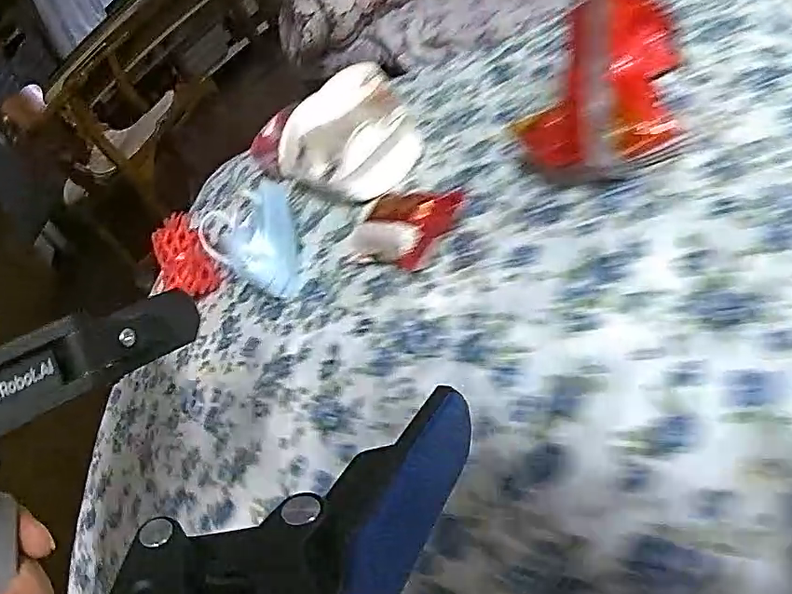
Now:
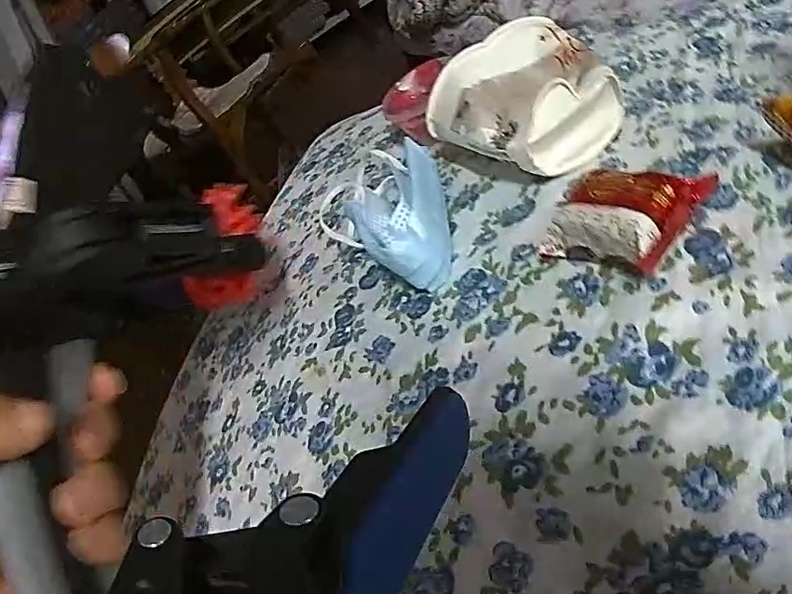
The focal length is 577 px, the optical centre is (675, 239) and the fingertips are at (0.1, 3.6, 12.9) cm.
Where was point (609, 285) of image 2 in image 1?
[397, 280]
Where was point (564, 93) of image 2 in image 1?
[371, 132]
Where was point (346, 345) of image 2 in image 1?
[228, 347]
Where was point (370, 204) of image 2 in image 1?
[237, 235]
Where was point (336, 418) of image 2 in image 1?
[222, 402]
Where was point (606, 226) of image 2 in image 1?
[386, 236]
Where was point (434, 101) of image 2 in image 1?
[283, 147]
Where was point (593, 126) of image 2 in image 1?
[396, 156]
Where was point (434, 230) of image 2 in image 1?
[283, 251]
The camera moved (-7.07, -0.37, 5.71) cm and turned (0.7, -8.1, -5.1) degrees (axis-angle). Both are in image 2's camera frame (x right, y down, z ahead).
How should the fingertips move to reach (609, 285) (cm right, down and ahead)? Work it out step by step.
Same point in image 1: (397, 280)
Lens distortion: too large to triangulate
Estimated depth: about 20.1 cm
Right of the camera = (x - centre x) * depth / focal length = (609 - 675) * 20.1 / 577 = -2.3 cm
Down from the camera = (y - centre y) * depth / focal length = (285 - 239) * 20.1 / 577 = 1.6 cm
Offset = (right, down, depth) - fingertips = (-2.3, 1.6, 20.1) - (0.1, 3.6, 12.9) = (-2.4, -2.0, 7.2) cm
Between the fingers? no
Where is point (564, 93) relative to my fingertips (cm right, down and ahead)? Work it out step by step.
Same point in image 1: (371, 132)
Lens distortion: too large to triangulate
Estimated depth: about 24.5 cm
Right of the camera: about -4.9 cm
Down from the camera: about -6.4 cm
Offset = (right, down, depth) - fingertips = (-4.9, -6.4, 24.5) - (0.1, 3.6, 12.9) = (-5.0, -10.0, 11.6) cm
Between the fingers? no
